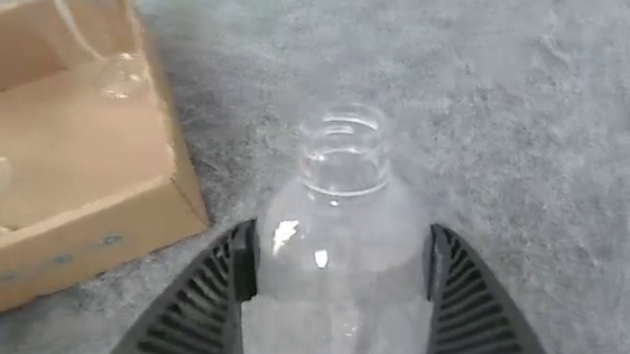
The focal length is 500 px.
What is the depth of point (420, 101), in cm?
30.3
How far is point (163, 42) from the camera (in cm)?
34.9
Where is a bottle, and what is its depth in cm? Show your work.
Position in the image: (335, 227)
Edges: (259, 264), (424, 264)
Size in pixels = 424 - 259 = 165 px
Physical size ~ 4.2 cm
Distance = focal length * physical size / size in pixels = 500 * 4.2 / 165 = 12.7 cm
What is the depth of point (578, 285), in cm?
23.9
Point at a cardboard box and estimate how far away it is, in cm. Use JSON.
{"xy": [64, 147], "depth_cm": 30.6}
